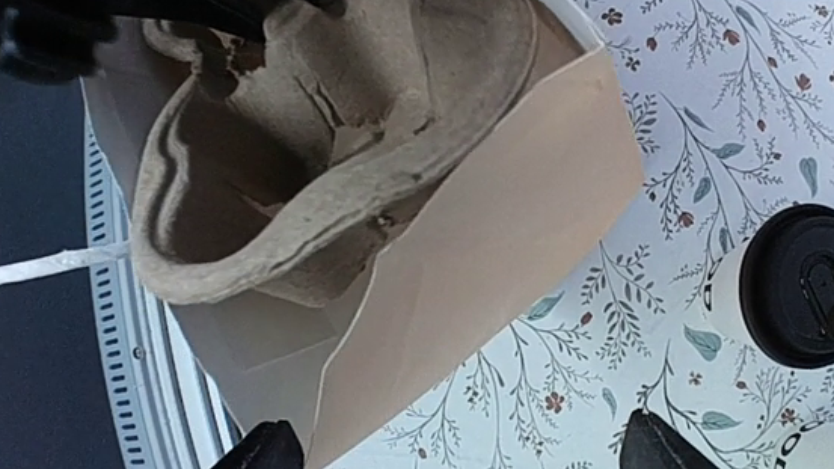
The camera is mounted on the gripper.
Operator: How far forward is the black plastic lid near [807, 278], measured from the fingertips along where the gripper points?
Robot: 11.2 centimeters
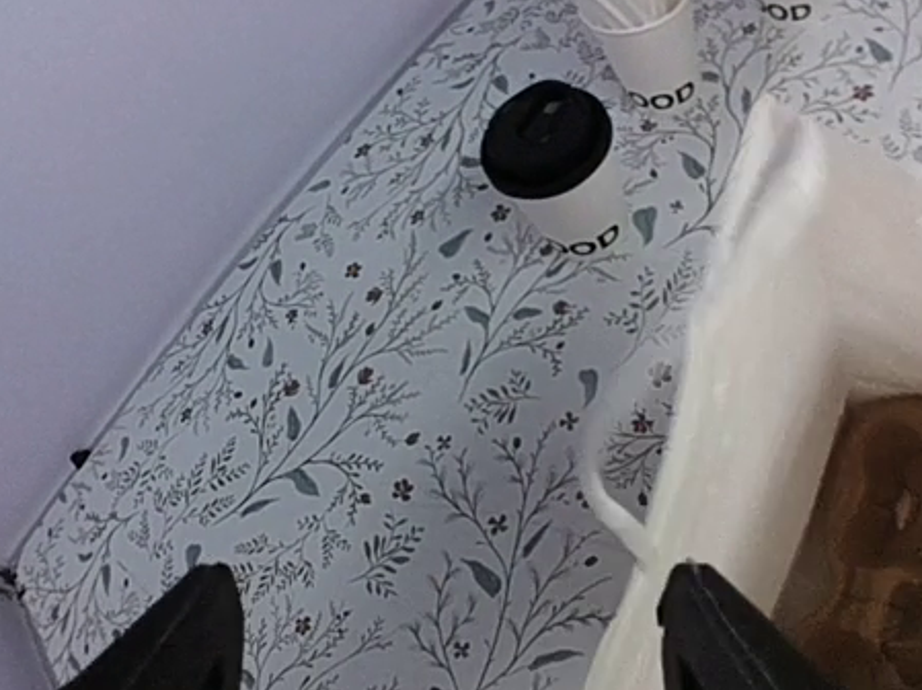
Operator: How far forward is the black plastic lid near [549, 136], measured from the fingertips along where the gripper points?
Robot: 35.7 centimeters
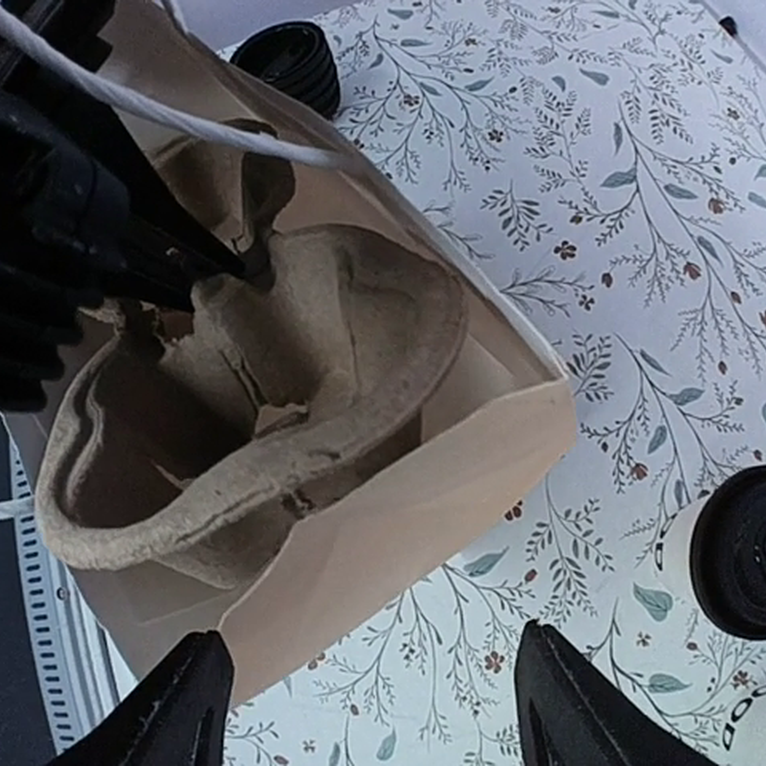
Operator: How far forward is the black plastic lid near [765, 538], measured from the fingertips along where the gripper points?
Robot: 8.7 centimeters
